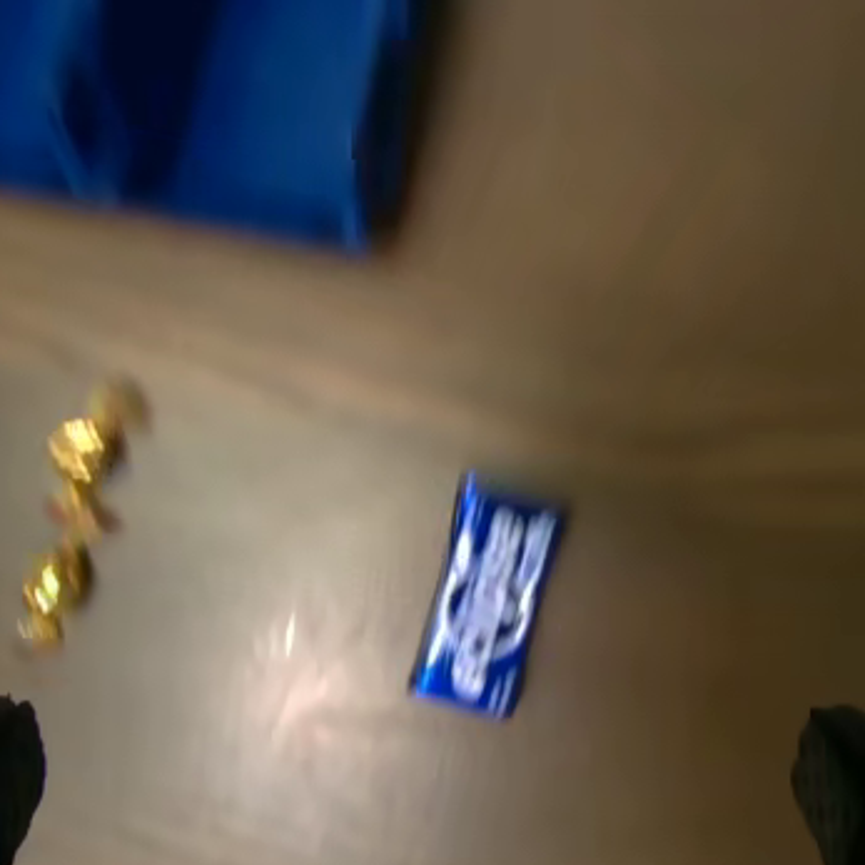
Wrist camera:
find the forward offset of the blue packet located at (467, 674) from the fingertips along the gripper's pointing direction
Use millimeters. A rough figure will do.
139 mm
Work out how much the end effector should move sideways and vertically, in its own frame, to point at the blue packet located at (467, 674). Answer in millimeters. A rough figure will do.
11 mm to the right, 126 mm down
